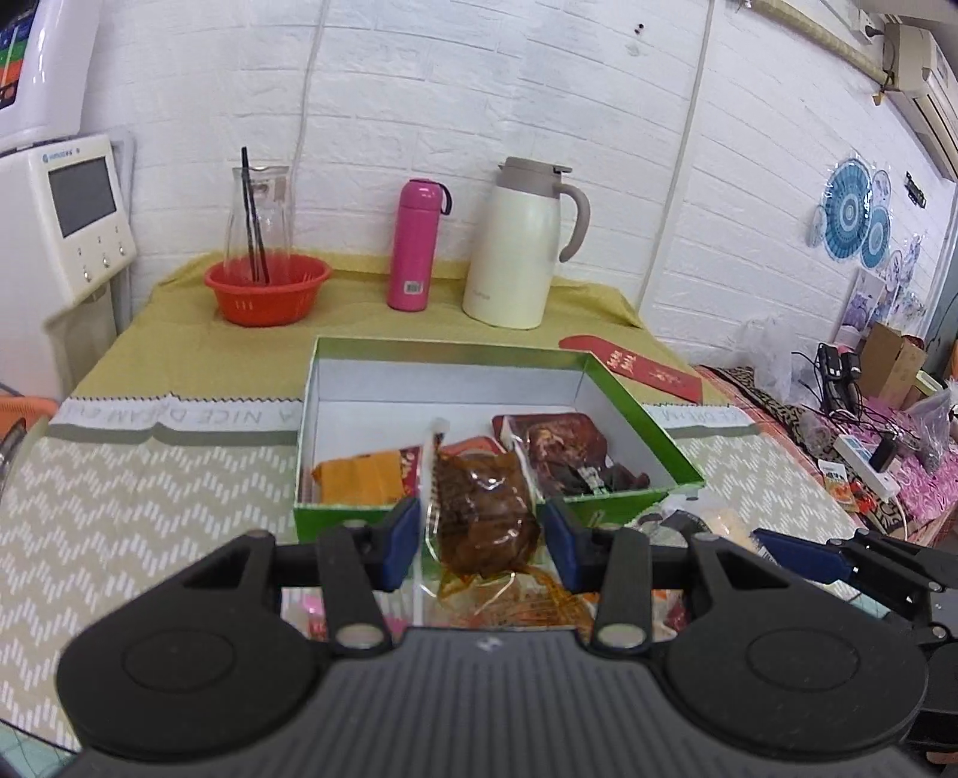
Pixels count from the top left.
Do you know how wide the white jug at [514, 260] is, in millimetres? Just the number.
138
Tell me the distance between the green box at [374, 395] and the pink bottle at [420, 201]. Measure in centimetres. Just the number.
32.6
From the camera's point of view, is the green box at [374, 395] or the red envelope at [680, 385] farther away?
red envelope
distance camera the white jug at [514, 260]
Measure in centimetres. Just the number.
63.4
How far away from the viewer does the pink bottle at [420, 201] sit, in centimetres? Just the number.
58.8
